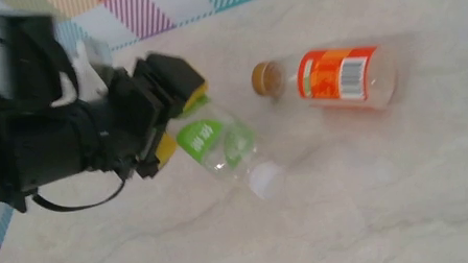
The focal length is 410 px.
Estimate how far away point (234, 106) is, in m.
0.53
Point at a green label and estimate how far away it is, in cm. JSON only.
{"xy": [196, 137], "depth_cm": 38.7}
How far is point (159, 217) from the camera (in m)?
0.53
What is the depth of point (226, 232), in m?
0.46
